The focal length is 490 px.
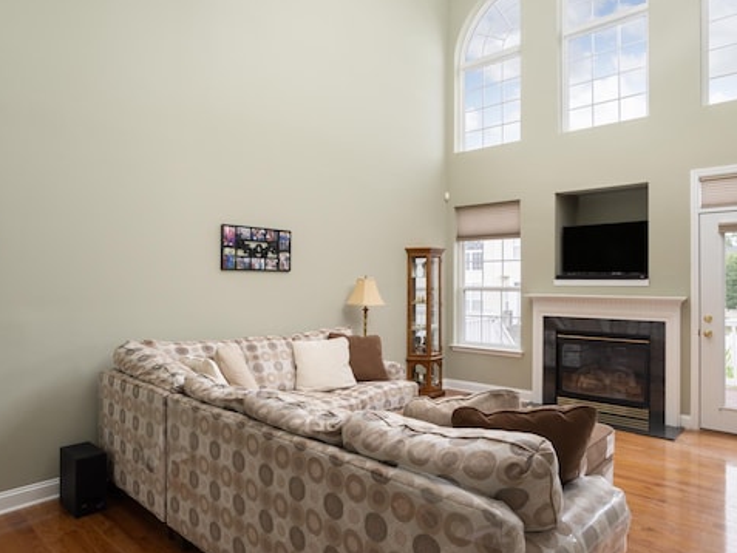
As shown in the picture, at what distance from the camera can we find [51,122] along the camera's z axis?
309 cm

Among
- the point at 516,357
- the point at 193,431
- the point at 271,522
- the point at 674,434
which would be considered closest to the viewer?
the point at 271,522

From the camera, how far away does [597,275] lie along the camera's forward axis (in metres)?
5.28

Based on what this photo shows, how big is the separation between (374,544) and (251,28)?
13.8 ft

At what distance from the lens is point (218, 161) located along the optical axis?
4.01 m

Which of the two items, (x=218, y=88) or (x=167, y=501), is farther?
(x=218, y=88)

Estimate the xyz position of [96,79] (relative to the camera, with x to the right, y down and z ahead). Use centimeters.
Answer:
(-183, -132, 330)

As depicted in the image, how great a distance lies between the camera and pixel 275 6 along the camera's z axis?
14.8 ft

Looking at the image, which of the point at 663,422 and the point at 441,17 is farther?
the point at 441,17

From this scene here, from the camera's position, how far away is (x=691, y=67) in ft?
15.8

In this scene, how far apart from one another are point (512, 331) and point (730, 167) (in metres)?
2.63

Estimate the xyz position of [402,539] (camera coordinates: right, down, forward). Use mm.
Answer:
(98, 774, 1411)

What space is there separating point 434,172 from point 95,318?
14.4 feet

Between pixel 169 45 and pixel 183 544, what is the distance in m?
3.40

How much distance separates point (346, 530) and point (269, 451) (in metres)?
0.46

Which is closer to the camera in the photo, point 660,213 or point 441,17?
point 660,213

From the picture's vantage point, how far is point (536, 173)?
5.70 metres

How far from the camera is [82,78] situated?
127 inches

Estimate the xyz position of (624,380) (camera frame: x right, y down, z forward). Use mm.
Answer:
(2623, 1076, 5072)

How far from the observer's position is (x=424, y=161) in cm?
616

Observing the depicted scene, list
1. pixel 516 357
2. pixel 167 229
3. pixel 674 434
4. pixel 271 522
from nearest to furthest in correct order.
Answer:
pixel 271 522 < pixel 167 229 < pixel 674 434 < pixel 516 357

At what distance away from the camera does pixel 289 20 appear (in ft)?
15.2

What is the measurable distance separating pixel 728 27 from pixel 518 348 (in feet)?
12.1
